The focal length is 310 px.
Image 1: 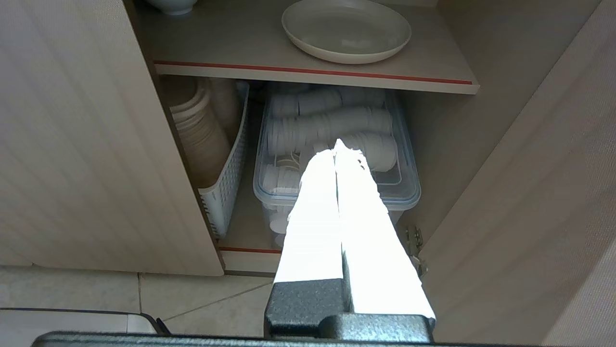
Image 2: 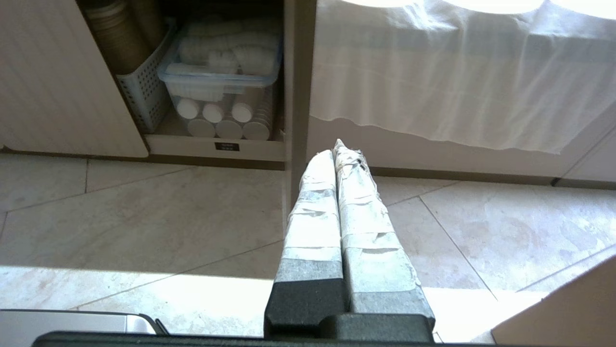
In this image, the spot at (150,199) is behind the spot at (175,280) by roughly 149 millimeters.
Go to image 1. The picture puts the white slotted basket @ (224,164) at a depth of 636 millimeters.
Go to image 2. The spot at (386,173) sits 962 millimeters from the camera.
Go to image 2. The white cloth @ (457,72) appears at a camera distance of 678 millimeters.
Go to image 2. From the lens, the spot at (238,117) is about 861 millimeters away.
